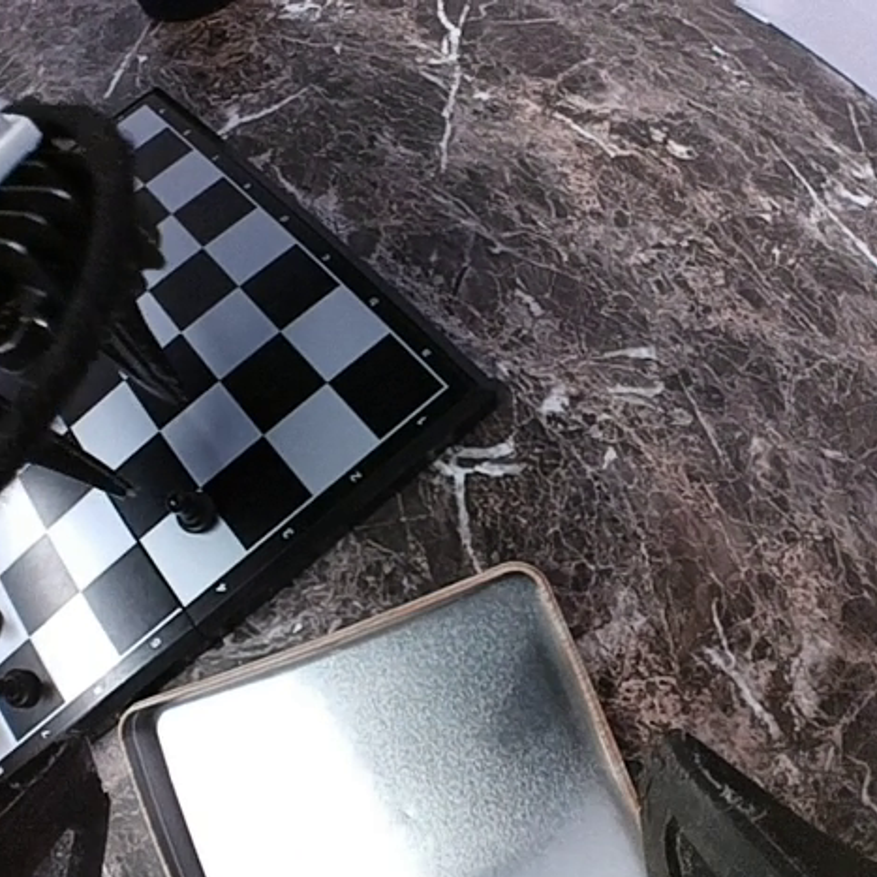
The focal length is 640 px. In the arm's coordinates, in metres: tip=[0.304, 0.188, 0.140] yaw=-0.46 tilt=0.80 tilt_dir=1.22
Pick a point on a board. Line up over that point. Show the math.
Board: at (323, 389)
Where the gripper would land: (418, 722)
Gap right in the image ≈ -0.032 m
Gap up in the image ≈ 0.124 m
Image right, in the arm's axes = (cos(yaw), sin(yaw)) = (cos(-0.46), sin(-0.46)) = (0.896, -0.444)
Image up, in the arm's axes = (-sin(yaw), cos(yaw)) = (0.444, 0.896)
Move = gap right × image right + gap up × image up = -0.032 × (0.896, -0.444) + 0.124 × (0.444, 0.896) = (0.026, 0.125) m
Goal = tip + move = (0.304, 0.188) + (0.026, 0.125) = (0.330, 0.313) m
Distance to move = √(0.026² + 0.125²) = 0.128 m
Lined up to begin with (within 0.02 m)? 0.128 ≥ 0.02, so no
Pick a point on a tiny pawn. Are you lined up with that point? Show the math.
Tiny pawn: at (19, 686)
Where the gripper would land: (418, 722)
Gap right in the image ≈ -0.152 m
Gap up in the image ≈ 0.005 m
Image right, in the arm's axes = (cos(yaw), sin(yaw)) = (cos(-0.46), sin(-0.46)) = (0.896, -0.444)
Image up, in the arm's axes = (-sin(yaw), cos(yaw)) = (0.444, 0.896)
Move = gap right × image right + gap up × image up = -0.152 × (0.896, -0.444) + 0.005 × (0.444, 0.896) = (-0.134, 0.072) m
Goal = tip + move = (0.304, 0.188) + (-0.134, 0.072) = (0.170, 0.260) m
Distance to move = √((-0.134)² + 0.072²) = 0.152 m
Lined up (within 0.02 m)? 0.152 ≥ 0.02, so no
